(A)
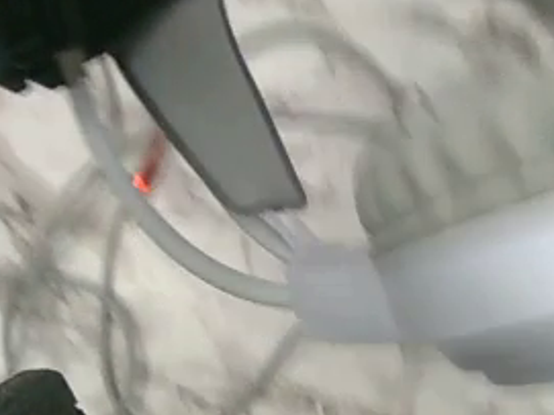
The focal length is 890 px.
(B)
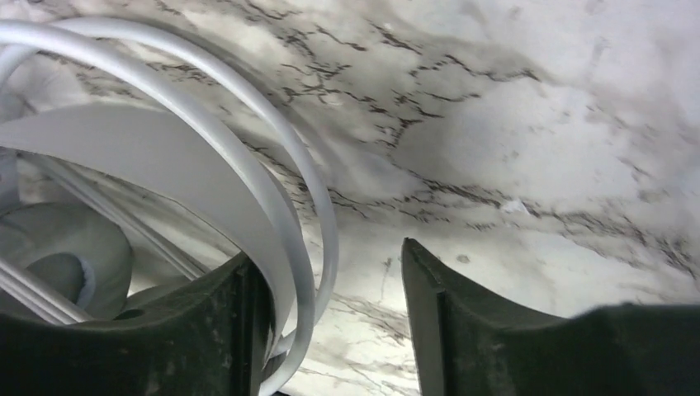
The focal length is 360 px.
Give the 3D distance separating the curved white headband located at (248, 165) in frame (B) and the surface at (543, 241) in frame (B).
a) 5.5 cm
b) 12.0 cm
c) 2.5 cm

b)

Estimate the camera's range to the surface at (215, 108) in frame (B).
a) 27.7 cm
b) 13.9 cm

b)

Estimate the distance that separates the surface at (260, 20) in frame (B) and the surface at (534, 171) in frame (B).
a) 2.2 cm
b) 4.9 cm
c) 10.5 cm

c)

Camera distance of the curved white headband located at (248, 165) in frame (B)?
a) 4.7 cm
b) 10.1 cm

b)

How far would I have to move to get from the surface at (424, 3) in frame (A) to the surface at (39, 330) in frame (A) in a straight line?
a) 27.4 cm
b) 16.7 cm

a)

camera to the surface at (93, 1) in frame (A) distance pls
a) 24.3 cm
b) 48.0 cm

a)

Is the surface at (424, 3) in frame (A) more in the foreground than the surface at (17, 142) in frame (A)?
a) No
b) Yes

b)

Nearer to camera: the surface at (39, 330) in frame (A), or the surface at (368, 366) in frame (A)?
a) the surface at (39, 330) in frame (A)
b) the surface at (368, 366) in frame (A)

b)

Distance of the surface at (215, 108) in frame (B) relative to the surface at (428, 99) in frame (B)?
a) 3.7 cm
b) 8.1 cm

b)

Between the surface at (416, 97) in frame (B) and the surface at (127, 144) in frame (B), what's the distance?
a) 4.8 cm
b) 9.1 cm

b)

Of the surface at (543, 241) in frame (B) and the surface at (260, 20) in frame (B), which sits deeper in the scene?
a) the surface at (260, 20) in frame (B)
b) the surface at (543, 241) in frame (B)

b)

